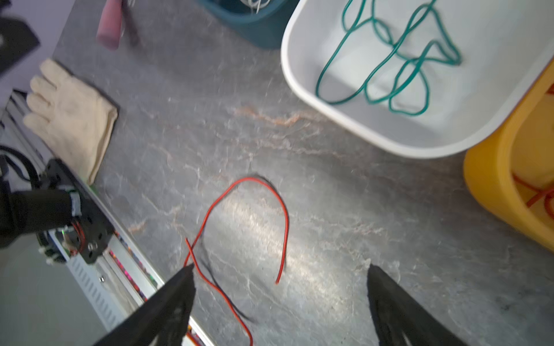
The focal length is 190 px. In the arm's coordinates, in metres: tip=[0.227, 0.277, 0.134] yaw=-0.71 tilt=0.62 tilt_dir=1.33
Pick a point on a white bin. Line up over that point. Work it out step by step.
White bin: pixel (501, 33)
Spot straight below the gripper: (313, 224)
Gap right in the picture ≈ 0.168 m
Gap up in the picture ≈ 0.162 m
Picture right, in the arm's axes = (cos(yaw), sin(yaw)) = (cos(-0.71), sin(-0.71)) = (0.758, -0.652)
Picture up, in the arm's axes = (-sin(yaw), cos(yaw)) = (0.652, 0.758)
Move = gap right × picture right + gap up × picture up = 0.168 × (0.758, -0.652) + 0.162 × (0.652, 0.758) = (0.233, 0.013) m
Target = tip + move = (0.227, 0.277) + (0.233, 0.013) = (0.460, 0.290) m
Length of the move = √(0.233² + 0.013²) = 0.233 m
Already lined up (within 0.02 m)? 0.233 ≥ 0.02, so no
